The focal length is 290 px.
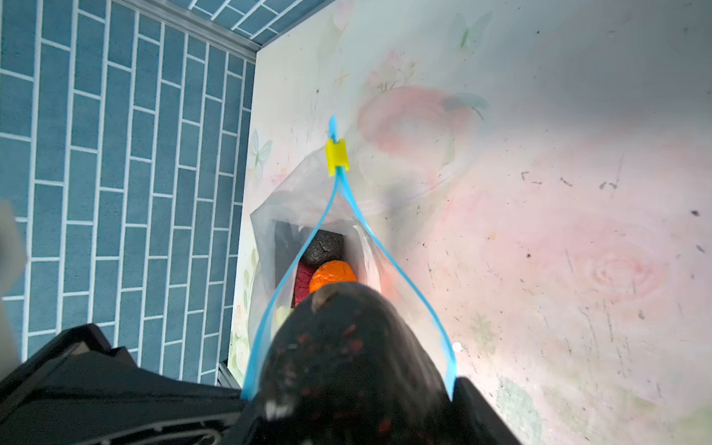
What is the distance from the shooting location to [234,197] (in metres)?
0.722

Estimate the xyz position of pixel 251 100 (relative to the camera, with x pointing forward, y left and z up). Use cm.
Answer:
(72.4, 25.6, 28.2)

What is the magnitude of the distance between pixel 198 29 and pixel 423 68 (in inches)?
21.65

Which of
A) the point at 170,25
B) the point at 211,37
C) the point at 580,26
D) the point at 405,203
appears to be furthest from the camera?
the point at 211,37

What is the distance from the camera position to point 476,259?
264 millimetres

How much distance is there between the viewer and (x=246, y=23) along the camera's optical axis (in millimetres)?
616

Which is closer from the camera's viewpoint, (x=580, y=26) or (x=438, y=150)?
(x=580, y=26)

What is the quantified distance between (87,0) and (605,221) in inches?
31.69

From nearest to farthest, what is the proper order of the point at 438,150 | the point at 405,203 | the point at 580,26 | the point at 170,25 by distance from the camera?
the point at 580,26, the point at 438,150, the point at 405,203, the point at 170,25

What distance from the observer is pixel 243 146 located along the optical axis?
72.2 centimetres

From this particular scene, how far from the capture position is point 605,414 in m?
0.190

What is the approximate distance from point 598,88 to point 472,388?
233mm

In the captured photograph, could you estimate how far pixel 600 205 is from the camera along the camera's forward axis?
199 mm

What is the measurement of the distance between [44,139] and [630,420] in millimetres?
819

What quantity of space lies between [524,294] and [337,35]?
0.416 metres

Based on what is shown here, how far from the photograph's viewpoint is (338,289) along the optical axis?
0.088 meters

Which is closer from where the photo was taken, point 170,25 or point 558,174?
point 558,174

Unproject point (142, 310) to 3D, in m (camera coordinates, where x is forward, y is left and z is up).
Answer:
(0.620, 0.454, -0.177)

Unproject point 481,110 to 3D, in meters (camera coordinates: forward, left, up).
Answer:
(0.268, -0.118, 0.098)

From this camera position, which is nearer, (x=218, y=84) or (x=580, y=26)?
(x=580, y=26)

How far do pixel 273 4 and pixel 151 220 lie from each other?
0.470 metres

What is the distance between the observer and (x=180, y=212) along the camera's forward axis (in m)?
0.647

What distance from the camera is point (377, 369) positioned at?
0.068m
